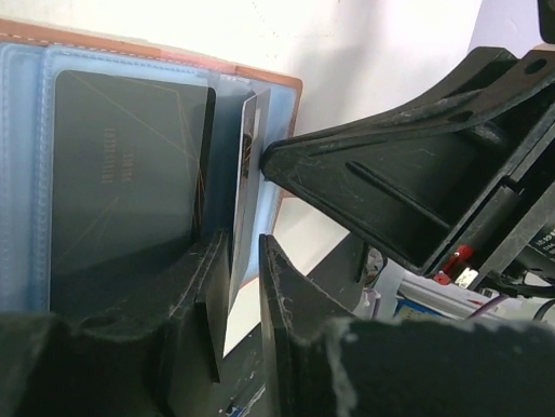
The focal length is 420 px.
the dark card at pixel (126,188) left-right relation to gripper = left
